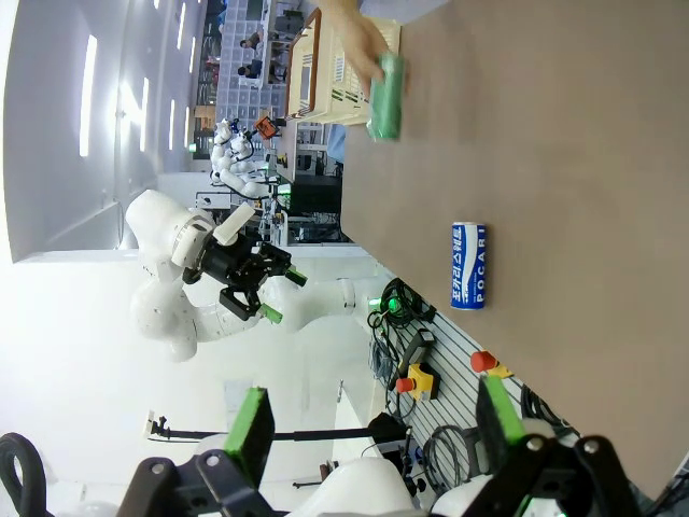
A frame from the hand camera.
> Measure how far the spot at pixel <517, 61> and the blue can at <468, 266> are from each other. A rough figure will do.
~0.3m
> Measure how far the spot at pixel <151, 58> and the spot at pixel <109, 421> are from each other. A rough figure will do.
~5.0m
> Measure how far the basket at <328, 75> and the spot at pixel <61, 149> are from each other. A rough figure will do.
~2.7m
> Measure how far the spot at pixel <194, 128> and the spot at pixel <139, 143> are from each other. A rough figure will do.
~1.3m
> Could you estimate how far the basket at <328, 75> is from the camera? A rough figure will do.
~0.8m
